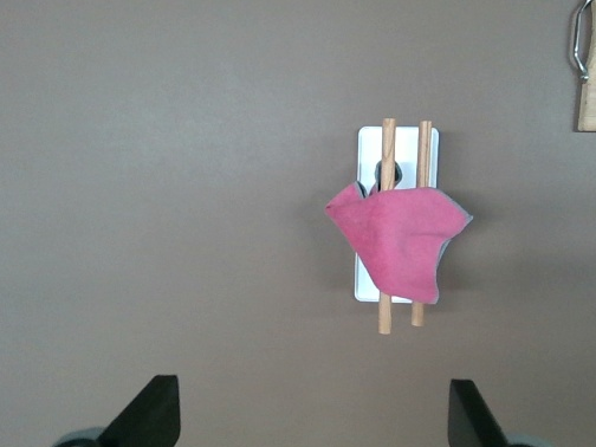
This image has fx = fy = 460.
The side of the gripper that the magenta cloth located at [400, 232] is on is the right.
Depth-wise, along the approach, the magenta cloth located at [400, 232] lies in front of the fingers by 14 in.
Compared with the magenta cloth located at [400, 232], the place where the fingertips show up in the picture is lower.
